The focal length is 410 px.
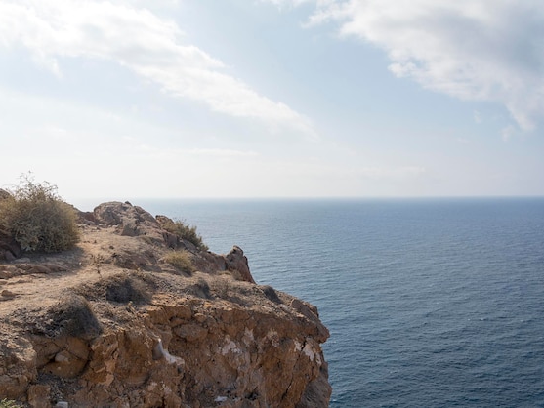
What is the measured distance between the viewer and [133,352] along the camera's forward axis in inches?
485

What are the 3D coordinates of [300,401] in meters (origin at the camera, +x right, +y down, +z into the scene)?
(1.29, 9.01, 18.88)

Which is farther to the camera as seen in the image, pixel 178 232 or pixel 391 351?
pixel 391 351

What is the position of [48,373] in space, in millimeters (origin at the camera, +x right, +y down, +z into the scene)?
(-5744, 4355, 10627)

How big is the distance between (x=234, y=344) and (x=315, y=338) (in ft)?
17.1

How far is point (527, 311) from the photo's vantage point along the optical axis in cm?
5108

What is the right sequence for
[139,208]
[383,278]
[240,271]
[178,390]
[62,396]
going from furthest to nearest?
[383,278] → [139,208] → [240,271] → [178,390] → [62,396]

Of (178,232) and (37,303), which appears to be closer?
(37,303)

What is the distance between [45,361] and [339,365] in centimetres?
3211

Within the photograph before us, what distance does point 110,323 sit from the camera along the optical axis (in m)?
12.3

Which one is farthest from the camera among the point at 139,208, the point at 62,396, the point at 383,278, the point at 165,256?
the point at 383,278

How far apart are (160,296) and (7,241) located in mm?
7739

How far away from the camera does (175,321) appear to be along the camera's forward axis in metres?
14.7

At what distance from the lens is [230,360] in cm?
1563

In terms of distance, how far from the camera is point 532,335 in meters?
44.4

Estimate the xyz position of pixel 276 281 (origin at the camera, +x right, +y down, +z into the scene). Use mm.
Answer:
(724, 11549, 61562)

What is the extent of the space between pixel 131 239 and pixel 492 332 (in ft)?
135

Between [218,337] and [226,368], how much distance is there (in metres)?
1.16

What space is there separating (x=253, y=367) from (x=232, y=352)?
1.35 metres

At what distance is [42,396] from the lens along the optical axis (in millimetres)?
9800

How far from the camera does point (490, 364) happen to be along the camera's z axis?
38.6 meters

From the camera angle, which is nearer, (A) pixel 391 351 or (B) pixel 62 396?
(B) pixel 62 396

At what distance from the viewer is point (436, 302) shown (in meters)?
55.2
